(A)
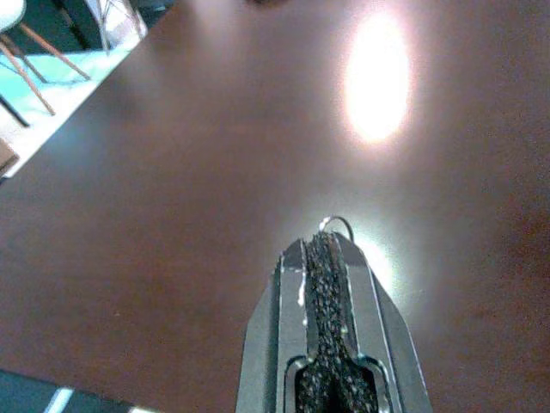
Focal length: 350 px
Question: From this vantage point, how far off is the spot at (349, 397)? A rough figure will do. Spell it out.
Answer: Six centimetres

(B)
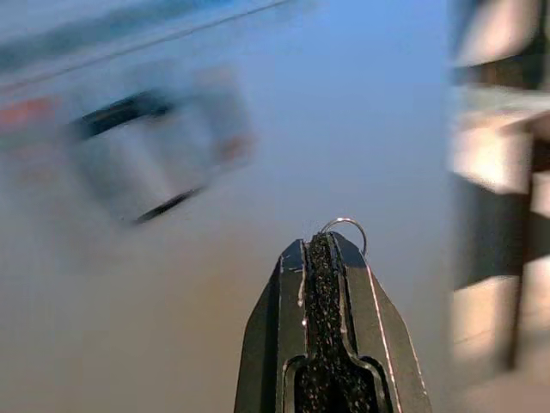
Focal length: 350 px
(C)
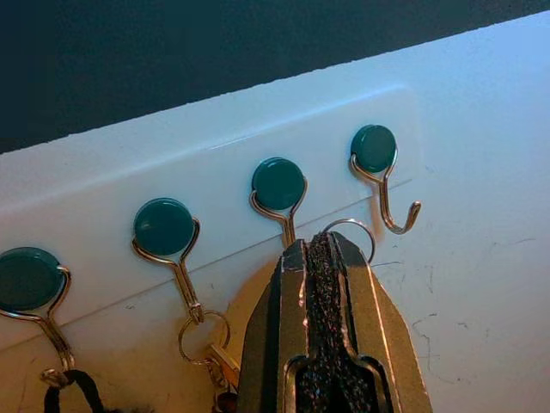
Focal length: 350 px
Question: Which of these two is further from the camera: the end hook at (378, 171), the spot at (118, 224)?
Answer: The end hook at (378, 171)

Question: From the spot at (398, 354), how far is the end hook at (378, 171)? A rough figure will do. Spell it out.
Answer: Nine centimetres

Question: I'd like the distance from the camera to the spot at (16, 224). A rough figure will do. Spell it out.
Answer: Ten centimetres

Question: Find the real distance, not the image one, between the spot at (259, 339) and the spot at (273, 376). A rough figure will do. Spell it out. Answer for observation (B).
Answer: One centimetre

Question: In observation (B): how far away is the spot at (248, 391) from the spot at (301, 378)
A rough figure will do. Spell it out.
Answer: One centimetre

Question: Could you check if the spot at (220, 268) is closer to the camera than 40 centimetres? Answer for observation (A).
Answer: Yes

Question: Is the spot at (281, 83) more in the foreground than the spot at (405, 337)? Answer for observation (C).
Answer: No

